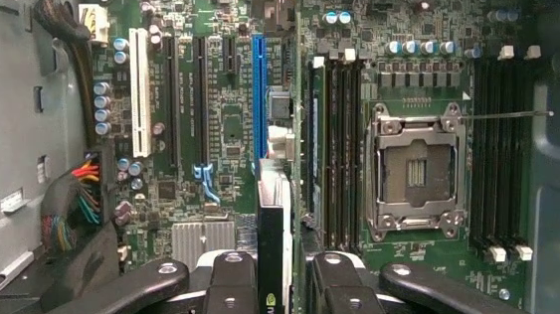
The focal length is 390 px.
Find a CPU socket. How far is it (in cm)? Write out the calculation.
Pixel: (416, 152)
Endpoints: (415, 117), (415, 229)
Size in pixels = 229 - 117 = 112 px
Physical size ≈ 8.3 cm
Distance = focal length * physical size / size in pixels = 390 * 8.3 / 112 = 28.9 cm
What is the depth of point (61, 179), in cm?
22.1
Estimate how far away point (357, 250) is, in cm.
28.7
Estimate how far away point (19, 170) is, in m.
0.192
